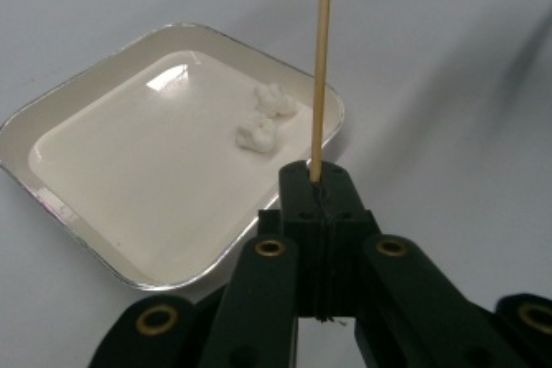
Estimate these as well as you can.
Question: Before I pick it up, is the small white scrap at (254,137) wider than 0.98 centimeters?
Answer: yep

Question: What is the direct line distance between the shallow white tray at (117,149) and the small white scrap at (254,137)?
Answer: 8.0 centimeters

